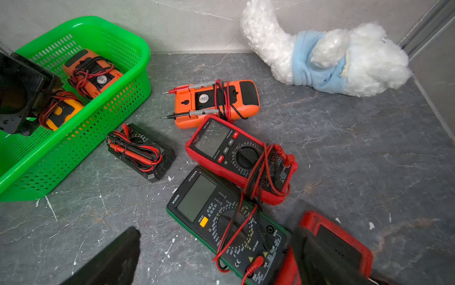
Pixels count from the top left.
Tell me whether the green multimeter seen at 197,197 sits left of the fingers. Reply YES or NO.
YES
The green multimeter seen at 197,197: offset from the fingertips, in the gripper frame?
left 36 mm; down 94 mm; forward 124 mm
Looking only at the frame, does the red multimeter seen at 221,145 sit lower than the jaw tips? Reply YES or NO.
NO
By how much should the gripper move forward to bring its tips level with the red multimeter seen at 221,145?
approx. 169 mm
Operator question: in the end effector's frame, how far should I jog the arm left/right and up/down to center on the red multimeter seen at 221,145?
right 2 mm; down 33 mm
